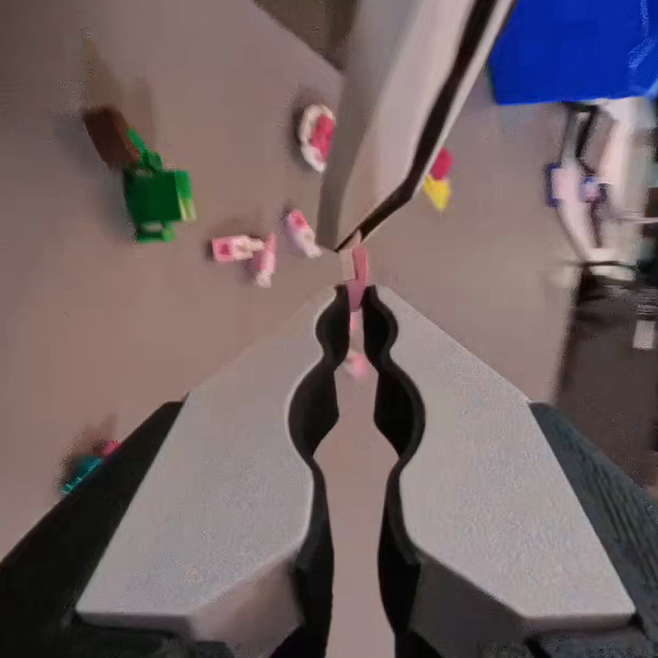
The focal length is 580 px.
Of the two, pixel (119, 559) and pixel (365, 569), the one nearest the camera is pixel (119, 559).
Judging by eye, pixel (239, 265) is twenty-four centimetres from the camera.
In camera coordinates, pixel (652, 454) has a depth of fifty-eight centimetres.
Judging by eye, pixel (241, 218) is twenty-four centimetres from the camera.
As the crow flies, pixel (360, 576) to pixel (652, 454) is forty-one centimetres.
Seen from the camera, pixel (360, 576) lies at a depth of thirty-one centimetres.
Along the camera's viewing axis, pixel (129, 302) is twenty-one centimetres out.
Pixel (239, 265) and pixel (119, 559) sit about eighteen centimetres from each other.
